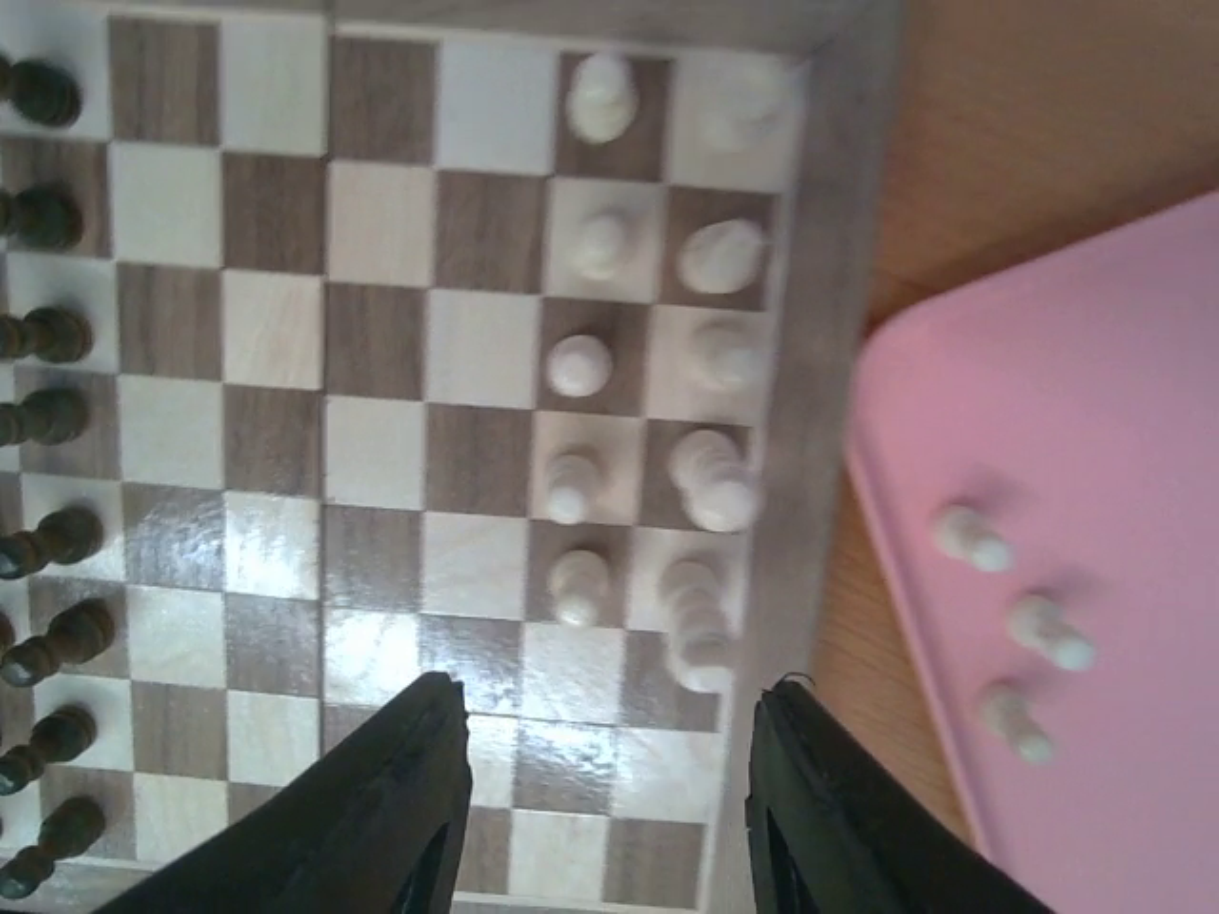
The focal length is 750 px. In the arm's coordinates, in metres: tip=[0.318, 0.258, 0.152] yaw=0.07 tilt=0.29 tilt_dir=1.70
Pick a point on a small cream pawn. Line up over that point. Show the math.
Small cream pawn: at (578, 581)
Where the gripper would land: (629, 510)
Offset right in the picture ≈ -0.013 m
Offset up in the picture ≈ -0.015 m
Picture right, in the arm's axes = (cos(yaw), sin(yaw)) = (cos(0.07), sin(0.07)) = (0.998, 0.070)
Picture up, in the arm's axes = (-sin(yaw), cos(yaw)) = (-0.070, 0.998)
Move = offset right * picture right + offset up * picture up = -0.013 * (0.998, 0.070) + (-0.015) * (-0.070, 0.998) = (-0.012, -0.016) m
New position = tip + move = (0.318, 0.258) + (-0.012, -0.016) = (0.306, 0.242) m
Distance to move = sqrt((-0.012)^2 + (-0.016)^2) = 0.02000 m
Lined up before the move (within 0.02 m)? 0.02000 >= 0.02, so no
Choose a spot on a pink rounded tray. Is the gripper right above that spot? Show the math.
Pink rounded tray: at (1042, 395)
Where the gripper would land: (629, 510)
Offset right in the picture ≈ 0.125 m
Offset up in the picture ≈ 0.032 m
Picture right, in the arm's axes = (cos(yaw), sin(yaw)) = (cos(0.07), sin(0.07)) = (0.998, 0.070)
Picture up, in the arm's axes = (-sin(yaw), cos(yaw)) = (-0.070, 0.998)
Move = offset right * picture right + offset up * picture up = 0.125 * (0.998, 0.070) + 0.032 * (-0.070, 0.998) = (0.123, 0.041) m
New position = tip + move = (0.318, 0.258) + (0.123, 0.041) = (0.441, 0.299) m
Distance to move = sqrt(0.123^2 + 0.041^2) = 0.130 m
Lined up (within 0.02 m)? 0.130 >= 0.02, so no
